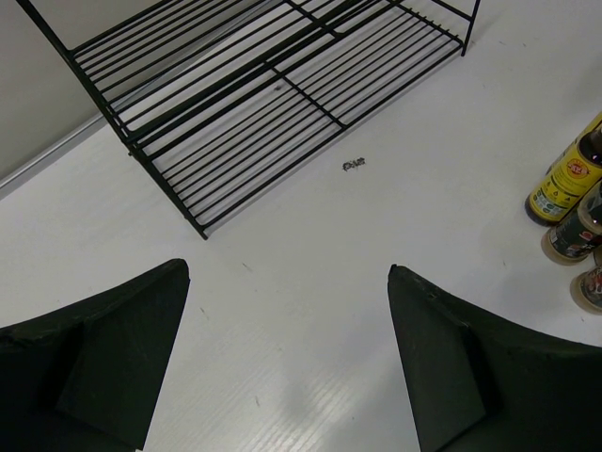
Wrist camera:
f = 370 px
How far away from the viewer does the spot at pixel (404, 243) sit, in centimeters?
38.8 centimeters
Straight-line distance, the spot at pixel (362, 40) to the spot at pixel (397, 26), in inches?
2.2 inches
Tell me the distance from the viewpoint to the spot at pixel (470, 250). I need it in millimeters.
376 millimeters
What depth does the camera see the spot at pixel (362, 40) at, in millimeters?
535 millimeters
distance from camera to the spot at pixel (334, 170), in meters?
0.439 meters
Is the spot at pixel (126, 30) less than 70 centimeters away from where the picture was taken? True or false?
true
